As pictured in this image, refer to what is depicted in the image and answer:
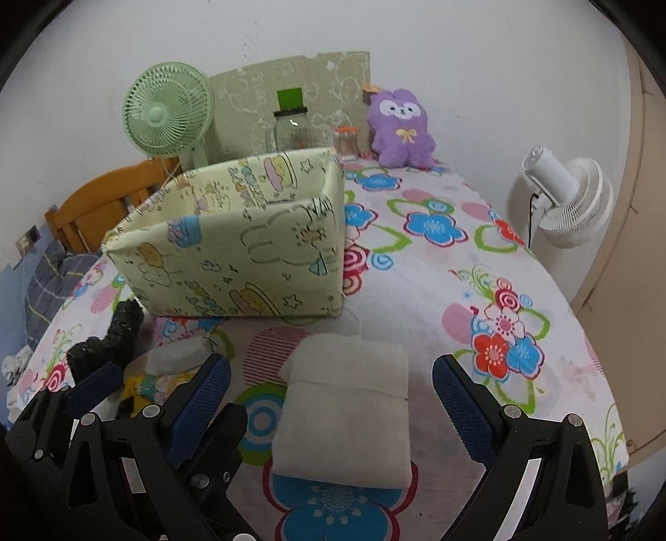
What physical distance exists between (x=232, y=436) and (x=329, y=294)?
117 mm

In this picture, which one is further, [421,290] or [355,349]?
[421,290]

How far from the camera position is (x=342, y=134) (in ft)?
1.614

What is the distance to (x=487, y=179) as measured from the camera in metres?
0.613

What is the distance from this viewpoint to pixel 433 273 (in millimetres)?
232

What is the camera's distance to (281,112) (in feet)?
1.388

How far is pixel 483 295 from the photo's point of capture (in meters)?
0.203

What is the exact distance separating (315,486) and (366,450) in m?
0.040

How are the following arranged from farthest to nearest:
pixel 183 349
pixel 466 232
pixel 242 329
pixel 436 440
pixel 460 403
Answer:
1. pixel 466 232
2. pixel 242 329
3. pixel 183 349
4. pixel 436 440
5. pixel 460 403

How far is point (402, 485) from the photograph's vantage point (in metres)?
0.097

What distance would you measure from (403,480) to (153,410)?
4.58 inches

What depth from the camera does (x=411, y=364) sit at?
165 millimetres

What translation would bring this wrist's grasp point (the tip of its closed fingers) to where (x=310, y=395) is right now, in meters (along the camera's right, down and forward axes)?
(-0.012, 0.023, 0.001)

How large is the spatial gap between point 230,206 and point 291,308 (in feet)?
0.575

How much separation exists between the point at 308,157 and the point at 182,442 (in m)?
0.269

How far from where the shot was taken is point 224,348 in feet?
0.617

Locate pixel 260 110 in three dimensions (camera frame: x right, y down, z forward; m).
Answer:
(-0.182, -0.448, 0.531)

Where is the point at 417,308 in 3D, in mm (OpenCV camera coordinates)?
(71, 19, 202)

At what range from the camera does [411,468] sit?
0.112 meters

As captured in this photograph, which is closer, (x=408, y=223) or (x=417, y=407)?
(x=417, y=407)

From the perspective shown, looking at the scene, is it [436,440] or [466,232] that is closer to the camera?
[436,440]

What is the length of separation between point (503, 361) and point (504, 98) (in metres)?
0.723

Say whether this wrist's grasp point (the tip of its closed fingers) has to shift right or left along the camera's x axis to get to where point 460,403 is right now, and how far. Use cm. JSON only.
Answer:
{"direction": "right", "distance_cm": 4.8}

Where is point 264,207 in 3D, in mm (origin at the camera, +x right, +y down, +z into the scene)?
(-38, -44, 139)

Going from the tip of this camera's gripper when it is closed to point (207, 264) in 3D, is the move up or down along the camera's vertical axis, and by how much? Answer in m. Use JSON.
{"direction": "up", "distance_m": 0.051}

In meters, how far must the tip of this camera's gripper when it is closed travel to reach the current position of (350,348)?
0.025

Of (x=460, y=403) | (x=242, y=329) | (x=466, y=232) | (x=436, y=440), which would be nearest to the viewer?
(x=460, y=403)
